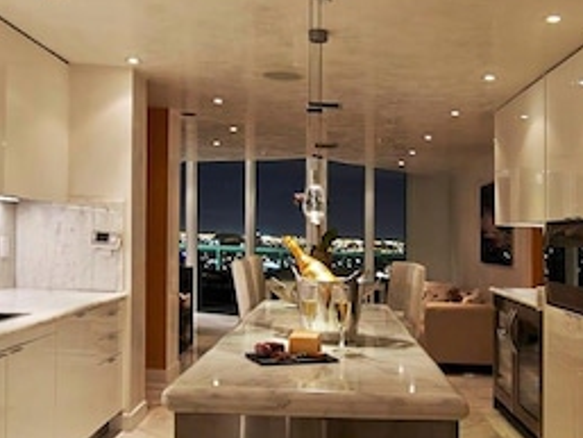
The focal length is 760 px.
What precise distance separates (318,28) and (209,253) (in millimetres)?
7846

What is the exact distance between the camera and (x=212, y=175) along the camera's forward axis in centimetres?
1181

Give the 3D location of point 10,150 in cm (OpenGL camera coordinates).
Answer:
(-152, 35, -432)

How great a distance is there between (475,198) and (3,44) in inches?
325

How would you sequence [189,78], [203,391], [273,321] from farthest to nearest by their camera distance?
[189,78] → [273,321] → [203,391]

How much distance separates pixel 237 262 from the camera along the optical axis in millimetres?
5302

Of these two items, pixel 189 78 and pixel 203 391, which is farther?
pixel 189 78

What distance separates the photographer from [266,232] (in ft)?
38.4

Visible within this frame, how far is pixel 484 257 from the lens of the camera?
1067 centimetres

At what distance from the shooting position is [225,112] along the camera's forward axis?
275 inches

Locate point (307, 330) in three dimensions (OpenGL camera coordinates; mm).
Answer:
(52, -356, -2386)

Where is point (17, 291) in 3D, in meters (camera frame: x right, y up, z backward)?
(-1.73, -0.48, -4.91)

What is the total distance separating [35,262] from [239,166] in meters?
6.91

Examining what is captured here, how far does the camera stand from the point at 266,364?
2.02 meters

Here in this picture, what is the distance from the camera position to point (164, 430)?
521cm

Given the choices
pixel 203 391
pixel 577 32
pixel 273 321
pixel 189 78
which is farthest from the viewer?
pixel 189 78

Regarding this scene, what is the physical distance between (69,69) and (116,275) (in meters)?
1.37

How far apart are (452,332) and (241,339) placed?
5073 mm

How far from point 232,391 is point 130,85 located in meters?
3.92

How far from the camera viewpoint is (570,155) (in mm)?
4330

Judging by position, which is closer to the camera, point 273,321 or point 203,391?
point 203,391

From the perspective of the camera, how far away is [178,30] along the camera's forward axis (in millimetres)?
4380

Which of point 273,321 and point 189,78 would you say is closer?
point 273,321
